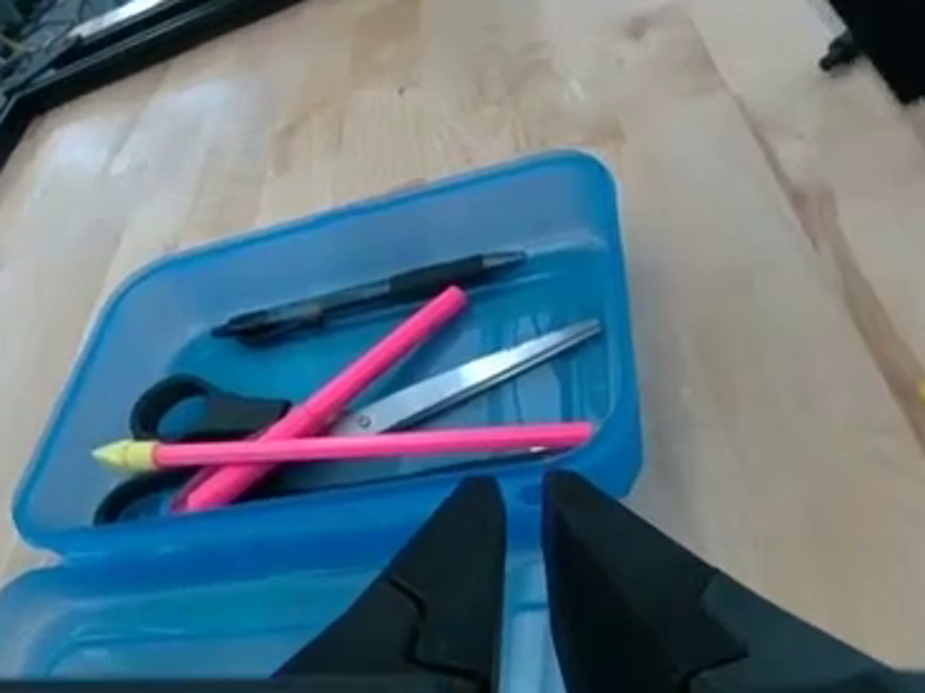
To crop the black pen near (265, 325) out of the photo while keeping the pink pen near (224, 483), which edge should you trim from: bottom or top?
top
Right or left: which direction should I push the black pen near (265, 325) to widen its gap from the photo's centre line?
left
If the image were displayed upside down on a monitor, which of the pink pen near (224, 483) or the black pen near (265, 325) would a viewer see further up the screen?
the pink pen
